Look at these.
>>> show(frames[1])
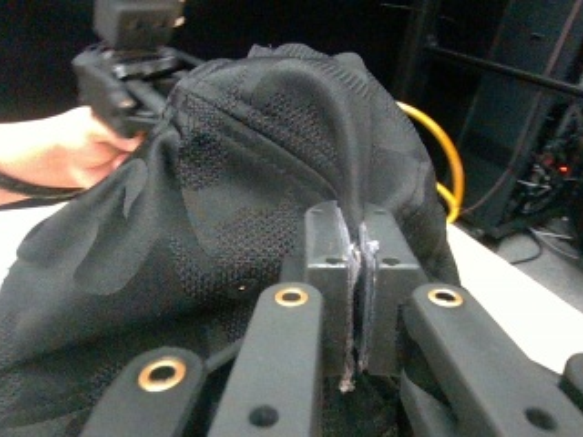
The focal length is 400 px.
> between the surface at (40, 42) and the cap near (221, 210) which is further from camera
The surface at (40, 42).
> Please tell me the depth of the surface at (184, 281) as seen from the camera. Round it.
0.10 m.
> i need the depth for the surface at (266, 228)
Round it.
0.11 m.
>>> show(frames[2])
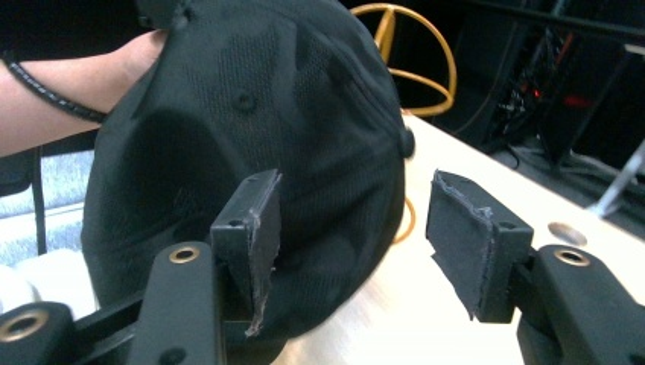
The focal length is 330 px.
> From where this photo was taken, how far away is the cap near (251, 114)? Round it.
0.13 m.
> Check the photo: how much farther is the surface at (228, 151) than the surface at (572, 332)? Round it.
0.08 m.
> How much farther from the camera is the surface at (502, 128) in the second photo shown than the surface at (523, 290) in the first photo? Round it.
1.32 m.
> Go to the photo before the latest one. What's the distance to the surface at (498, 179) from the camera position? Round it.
1.63 m.
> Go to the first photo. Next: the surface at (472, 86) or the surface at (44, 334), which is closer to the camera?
The surface at (44, 334).
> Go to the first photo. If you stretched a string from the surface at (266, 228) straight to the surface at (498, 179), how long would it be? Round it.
1.76 m.
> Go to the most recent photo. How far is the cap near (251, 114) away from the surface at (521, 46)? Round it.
1.67 m.
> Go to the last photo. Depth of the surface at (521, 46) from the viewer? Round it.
1.43 m.
